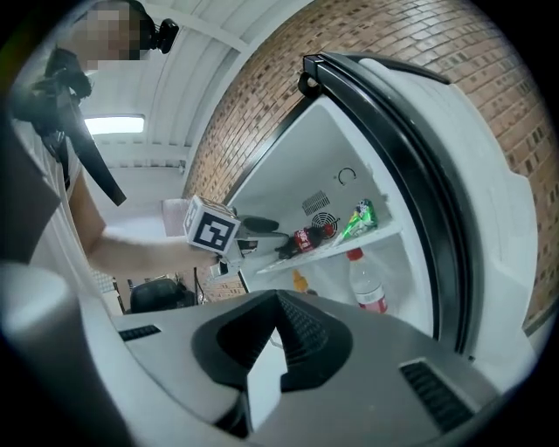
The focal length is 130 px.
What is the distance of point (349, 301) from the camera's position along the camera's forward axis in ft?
1.118

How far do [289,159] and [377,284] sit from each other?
0.978ft

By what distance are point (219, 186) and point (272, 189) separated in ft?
2.824

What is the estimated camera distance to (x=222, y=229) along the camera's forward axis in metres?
0.183

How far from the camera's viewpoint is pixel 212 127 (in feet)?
3.377

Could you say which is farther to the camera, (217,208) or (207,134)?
(207,134)

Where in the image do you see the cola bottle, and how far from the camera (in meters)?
(306, 239), 0.309 meters

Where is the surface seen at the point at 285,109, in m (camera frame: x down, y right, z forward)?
(-0.557, 0.035, 0.544)

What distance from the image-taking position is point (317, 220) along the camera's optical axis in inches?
14.95

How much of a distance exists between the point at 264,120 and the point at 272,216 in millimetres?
576

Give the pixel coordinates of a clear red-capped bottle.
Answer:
[366, 284]

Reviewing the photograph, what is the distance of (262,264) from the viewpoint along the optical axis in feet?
1.266

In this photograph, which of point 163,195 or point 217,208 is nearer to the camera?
point 217,208

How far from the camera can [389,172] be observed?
0.342ft

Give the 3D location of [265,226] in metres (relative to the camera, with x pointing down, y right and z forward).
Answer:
(0.014, -0.032, 0.318)

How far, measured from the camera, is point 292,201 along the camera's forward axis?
0.424 metres

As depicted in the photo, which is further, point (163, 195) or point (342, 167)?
point (163, 195)

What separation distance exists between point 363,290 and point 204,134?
67.03 inches

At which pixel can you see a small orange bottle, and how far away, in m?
(300, 282), 0.288 m

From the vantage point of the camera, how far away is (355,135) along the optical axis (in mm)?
120

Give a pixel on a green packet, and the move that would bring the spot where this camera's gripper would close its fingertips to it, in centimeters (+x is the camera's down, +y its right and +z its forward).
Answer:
[360, 218], offset (-5.6, 13.8, 8.4)
